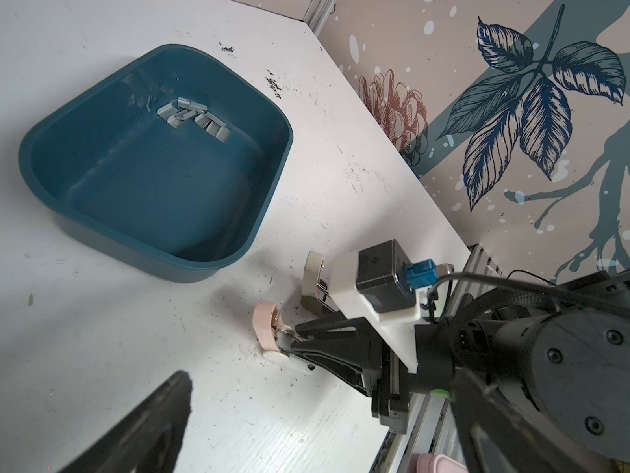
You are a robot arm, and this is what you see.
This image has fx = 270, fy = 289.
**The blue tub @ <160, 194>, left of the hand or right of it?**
left

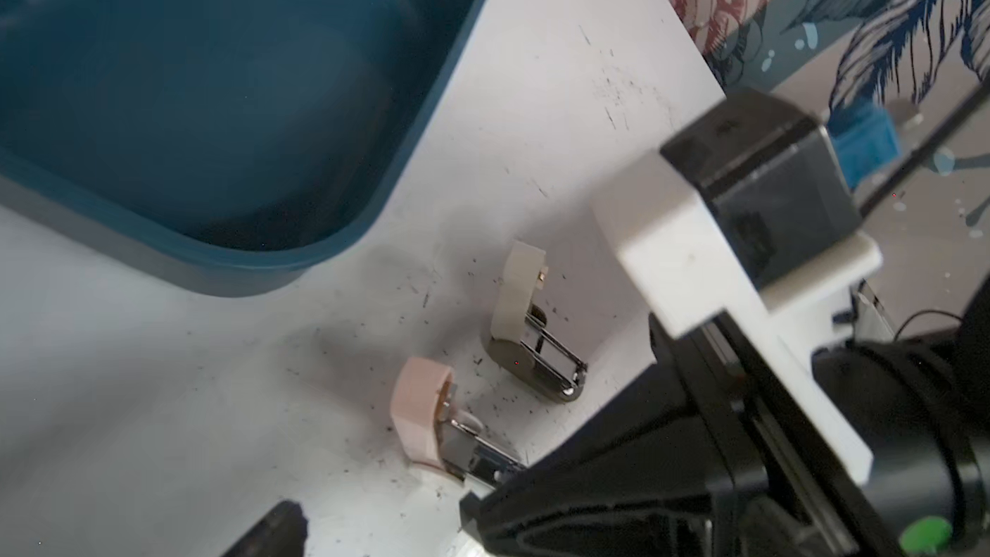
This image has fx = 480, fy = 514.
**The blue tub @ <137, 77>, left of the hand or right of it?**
left

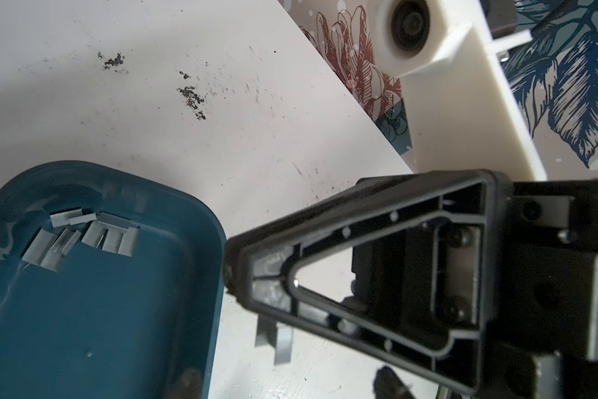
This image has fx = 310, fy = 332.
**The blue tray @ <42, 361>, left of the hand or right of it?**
left

